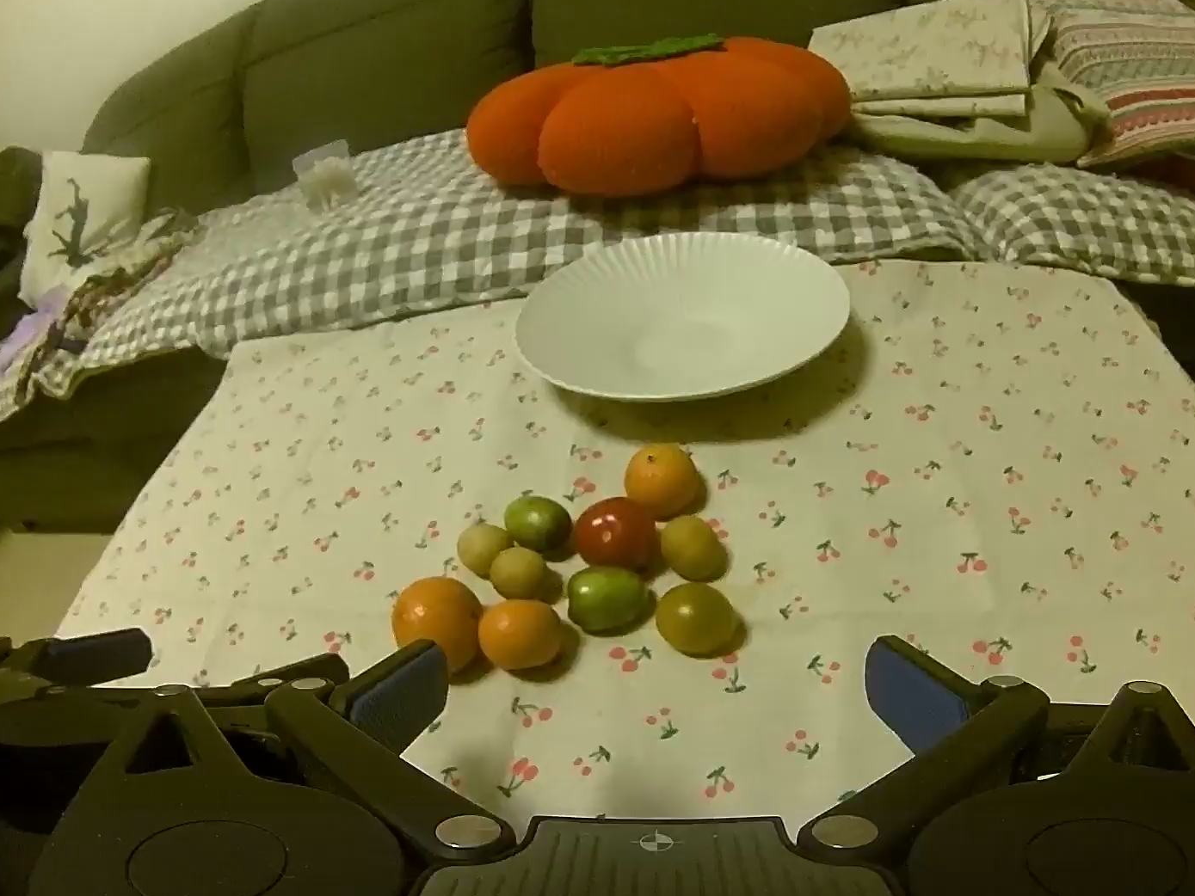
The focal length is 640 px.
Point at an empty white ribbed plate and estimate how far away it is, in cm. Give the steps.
Location: (684, 326)
Edge pixels: (515, 326), (851, 307)
Apparent span = sqrt((851 - 515)^2 + (326 - 307)^2) = 337 px
Real span: about 21.1 cm
Depth = focal length * real span / apparent span = 640 * 21.1 / 337 = 40.1 cm
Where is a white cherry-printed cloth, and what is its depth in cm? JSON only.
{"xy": [1002, 498], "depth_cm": 29.2}
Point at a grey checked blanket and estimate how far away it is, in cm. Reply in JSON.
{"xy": [400, 240], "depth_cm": 51.0}
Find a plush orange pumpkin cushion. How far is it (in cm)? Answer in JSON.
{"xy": [658, 115], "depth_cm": 43.1}
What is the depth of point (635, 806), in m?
0.21
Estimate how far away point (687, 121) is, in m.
0.43
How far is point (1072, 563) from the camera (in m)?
0.26
